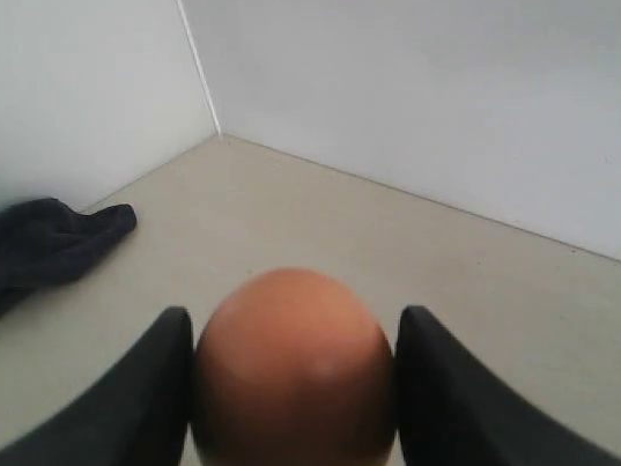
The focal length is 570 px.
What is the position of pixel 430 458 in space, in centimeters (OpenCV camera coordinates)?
(2.0, 3.8, 10.0)

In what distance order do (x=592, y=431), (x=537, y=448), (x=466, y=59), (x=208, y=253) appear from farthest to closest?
(x=208, y=253) → (x=466, y=59) → (x=592, y=431) → (x=537, y=448)

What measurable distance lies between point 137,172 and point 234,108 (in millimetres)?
136

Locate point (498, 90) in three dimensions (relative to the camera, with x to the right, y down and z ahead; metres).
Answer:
(0.131, -0.099, 0.396)

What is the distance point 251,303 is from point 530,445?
2.00 inches

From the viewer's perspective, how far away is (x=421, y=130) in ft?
1.54

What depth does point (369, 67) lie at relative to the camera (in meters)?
0.47

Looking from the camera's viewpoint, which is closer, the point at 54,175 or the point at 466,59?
the point at 466,59

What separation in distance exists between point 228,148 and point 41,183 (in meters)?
0.21

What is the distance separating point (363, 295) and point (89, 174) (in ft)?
1.16

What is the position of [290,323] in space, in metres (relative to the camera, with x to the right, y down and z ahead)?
(-0.003, 0.016, 0.100)

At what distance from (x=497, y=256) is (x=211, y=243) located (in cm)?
25.3

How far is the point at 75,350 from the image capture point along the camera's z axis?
0.45 metres

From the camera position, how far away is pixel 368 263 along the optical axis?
0.46 meters

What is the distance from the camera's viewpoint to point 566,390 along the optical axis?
0.34 meters

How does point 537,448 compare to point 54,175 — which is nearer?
point 537,448

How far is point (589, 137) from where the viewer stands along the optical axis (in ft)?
1.21

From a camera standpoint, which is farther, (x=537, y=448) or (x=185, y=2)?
(x=185, y=2)

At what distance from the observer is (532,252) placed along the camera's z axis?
435mm

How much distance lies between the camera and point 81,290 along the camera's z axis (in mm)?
512

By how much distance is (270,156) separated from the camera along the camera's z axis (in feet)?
2.12

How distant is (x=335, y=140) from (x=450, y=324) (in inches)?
9.19

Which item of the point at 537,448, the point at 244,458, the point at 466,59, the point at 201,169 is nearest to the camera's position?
the point at 537,448
